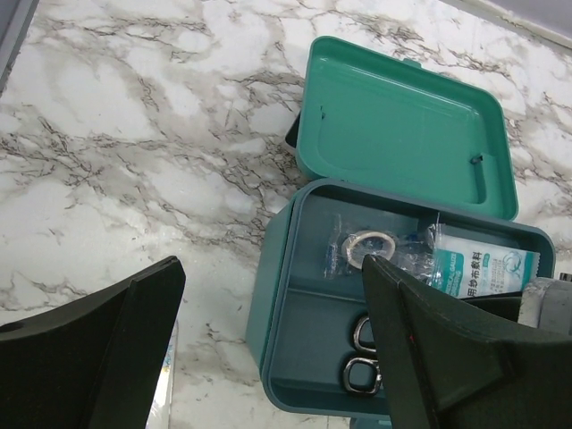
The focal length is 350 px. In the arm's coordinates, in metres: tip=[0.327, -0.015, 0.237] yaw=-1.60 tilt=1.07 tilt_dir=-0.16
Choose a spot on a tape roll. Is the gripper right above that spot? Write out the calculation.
Tape roll: at (354, 240)
Spot straight below the gripper: (229, 275)
Gap right in the picture ≈ 0.078 m
Gap up in the picture ≈ 0.021 m
Picture right, in the arm's axes = (cos(yaw), sin(yaw)) = (cos(-1.60), sin(-1.60)) = (-0.029, -1.000)
Picture up, in the arm's axes = (-sin(yaw), cos(yaw)) = (1.000, -0.029)
Move = gap right × picture right + gap up × picture up = 0.078 × (-0.029, -1.000) + 0.021 × (1.000, -0.029) = (0.019, -0.079) m
Goal = tip + move = (0.327, -0.015) + (0.019, -0.079) = (0.346, -0.094) m
Distance to move = √(0.019² + (-0.079)²) = 0.081 m
Lined up (within 0.02 m)? 0.081 ≥ 0.02, so no
